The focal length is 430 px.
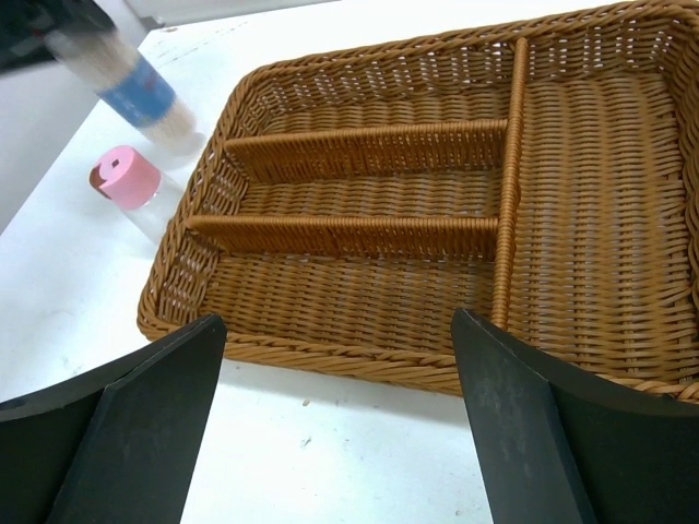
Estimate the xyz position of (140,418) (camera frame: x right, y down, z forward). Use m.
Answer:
(-0.045, 0.032, 0.090)

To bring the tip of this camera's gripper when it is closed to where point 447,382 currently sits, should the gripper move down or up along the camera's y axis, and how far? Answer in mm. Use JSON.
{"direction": "down", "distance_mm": 43}

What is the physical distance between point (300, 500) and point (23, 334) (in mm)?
377

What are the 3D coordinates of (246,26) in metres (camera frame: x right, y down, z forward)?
(-0.151, -0.344, 0.613)

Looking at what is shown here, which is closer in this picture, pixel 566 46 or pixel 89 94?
pixel 566 46

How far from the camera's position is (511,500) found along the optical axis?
9.5 centimetres

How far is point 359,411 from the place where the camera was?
11.80 inches

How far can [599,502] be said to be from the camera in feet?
0.213

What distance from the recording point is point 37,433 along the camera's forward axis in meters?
0.061

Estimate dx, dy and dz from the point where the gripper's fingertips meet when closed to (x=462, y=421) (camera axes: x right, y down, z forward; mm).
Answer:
(76, 80, 123)

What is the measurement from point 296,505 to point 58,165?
0.588 m

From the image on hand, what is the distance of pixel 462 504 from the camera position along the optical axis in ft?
0.828

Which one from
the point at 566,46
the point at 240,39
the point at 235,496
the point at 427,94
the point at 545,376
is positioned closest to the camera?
the point at 545,376

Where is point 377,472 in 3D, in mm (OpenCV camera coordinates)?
(17, 134, 277)

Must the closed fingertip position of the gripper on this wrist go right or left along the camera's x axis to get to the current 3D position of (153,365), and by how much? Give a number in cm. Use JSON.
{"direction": "left", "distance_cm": 4.0}

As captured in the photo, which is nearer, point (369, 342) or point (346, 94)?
point (369, 342)

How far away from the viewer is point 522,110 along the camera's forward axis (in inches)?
11.95

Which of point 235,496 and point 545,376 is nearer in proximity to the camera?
point 545,376

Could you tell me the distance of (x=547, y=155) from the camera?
1.095 ft

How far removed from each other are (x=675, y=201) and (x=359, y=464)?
274mm

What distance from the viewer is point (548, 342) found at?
27.1cm

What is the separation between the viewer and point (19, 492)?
0.060 meters

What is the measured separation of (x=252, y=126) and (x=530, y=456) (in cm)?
42.1

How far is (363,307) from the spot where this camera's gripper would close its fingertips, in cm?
17.9

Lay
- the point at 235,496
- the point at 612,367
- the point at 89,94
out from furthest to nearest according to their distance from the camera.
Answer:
the point at 89,94 > the point at 235,496 > the point at 612,367

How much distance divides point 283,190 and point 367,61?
0.142 meters
